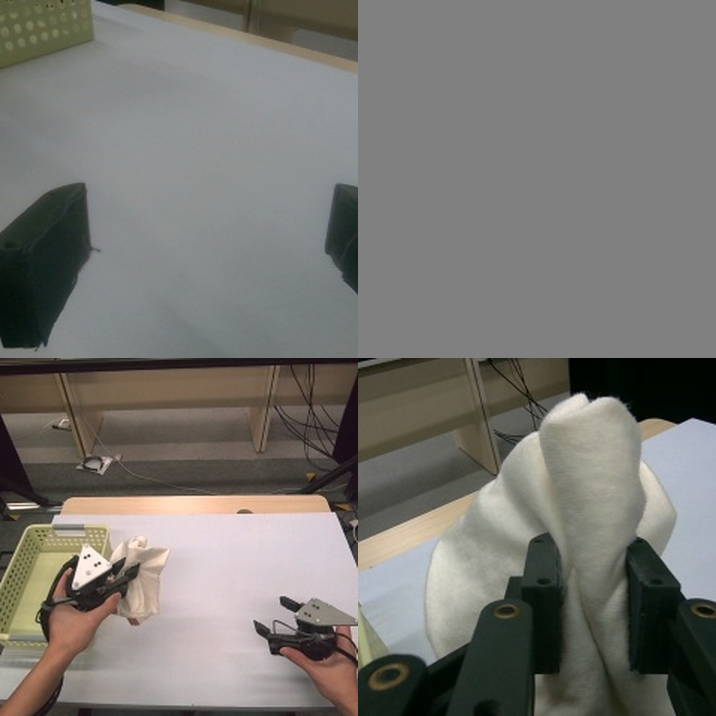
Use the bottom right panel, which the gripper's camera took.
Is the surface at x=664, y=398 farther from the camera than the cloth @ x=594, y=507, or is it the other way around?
the surface at x=664, y=398

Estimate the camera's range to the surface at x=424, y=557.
408 millimetres

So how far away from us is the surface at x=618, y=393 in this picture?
1367 millimetres

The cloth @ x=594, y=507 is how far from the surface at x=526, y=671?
48 millimetres

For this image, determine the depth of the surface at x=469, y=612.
138 millimetres

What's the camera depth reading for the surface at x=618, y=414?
84 millimetres

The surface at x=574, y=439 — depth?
83 millimetres

